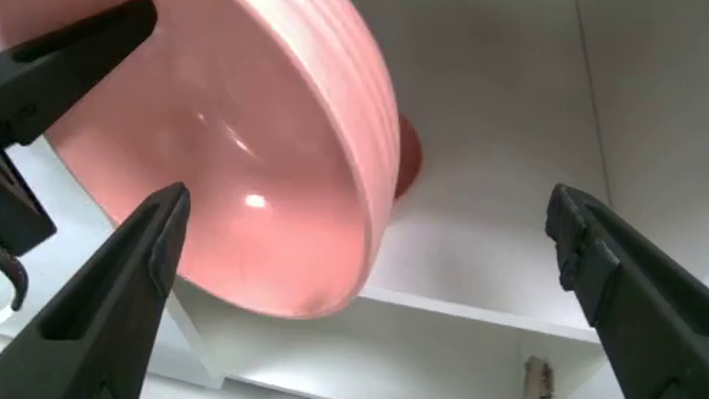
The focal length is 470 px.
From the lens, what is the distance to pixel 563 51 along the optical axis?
1.659 ft

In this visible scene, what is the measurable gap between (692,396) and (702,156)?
11.22 inches

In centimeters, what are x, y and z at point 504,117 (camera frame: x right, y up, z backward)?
(14.0, 7.6, -44.8)

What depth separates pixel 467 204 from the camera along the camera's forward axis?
39.0 cm

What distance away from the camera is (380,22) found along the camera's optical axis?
537mm

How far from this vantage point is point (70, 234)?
1.080ft

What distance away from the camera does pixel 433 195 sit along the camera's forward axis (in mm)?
396

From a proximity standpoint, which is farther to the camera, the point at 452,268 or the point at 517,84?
the point at 517,84

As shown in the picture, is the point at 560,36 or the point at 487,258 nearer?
the point at 487,258

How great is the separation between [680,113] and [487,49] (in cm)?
21.7

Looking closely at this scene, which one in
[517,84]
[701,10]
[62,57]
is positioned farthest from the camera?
[517,84]

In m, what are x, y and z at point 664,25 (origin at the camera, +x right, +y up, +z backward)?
(0.244, 0.137, -0.380)

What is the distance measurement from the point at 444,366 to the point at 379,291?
29.6 centimetres

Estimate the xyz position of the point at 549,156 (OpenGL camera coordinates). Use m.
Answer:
(0.170, 0.037, -0.417)

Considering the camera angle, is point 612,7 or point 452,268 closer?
point 452,268

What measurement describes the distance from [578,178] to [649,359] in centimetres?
34.6

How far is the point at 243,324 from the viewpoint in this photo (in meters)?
0.624

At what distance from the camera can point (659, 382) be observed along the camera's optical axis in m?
0.083

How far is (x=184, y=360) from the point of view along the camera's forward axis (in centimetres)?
52.1

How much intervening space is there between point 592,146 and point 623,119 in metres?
0.036

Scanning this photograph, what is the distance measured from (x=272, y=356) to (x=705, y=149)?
50.2 cm

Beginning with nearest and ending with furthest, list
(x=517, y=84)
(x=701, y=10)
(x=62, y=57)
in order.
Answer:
(x=62, y=57), (x=701, y=10), (x=517, y=84)

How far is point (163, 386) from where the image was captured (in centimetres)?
68.9
